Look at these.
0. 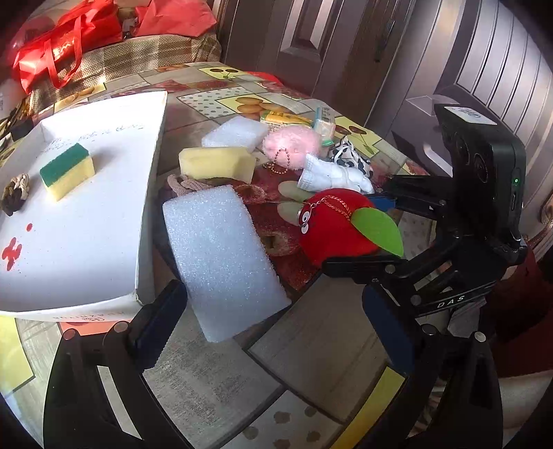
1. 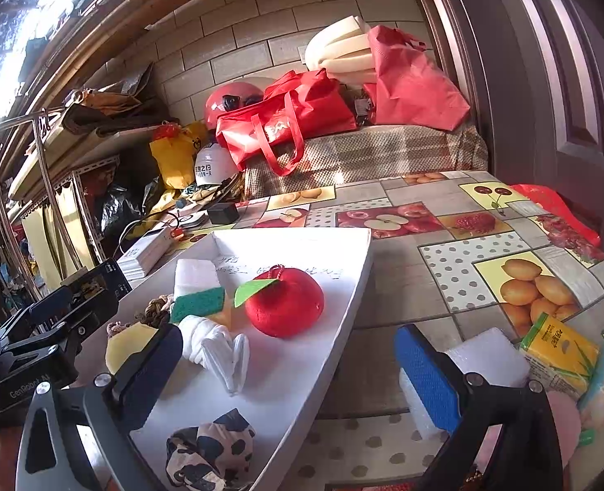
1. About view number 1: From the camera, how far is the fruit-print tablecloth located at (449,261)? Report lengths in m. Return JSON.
{"result_m": 0.261}
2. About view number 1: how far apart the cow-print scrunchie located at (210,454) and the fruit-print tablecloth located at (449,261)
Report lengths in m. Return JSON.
{"result_m": 0.290}
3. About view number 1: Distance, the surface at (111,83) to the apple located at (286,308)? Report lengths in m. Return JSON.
{"result_m": 1.619}
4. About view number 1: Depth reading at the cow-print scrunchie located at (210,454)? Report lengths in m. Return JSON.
{"result_m": 0.089}
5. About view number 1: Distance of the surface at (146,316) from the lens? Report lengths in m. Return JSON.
{"result_m": 0.246}
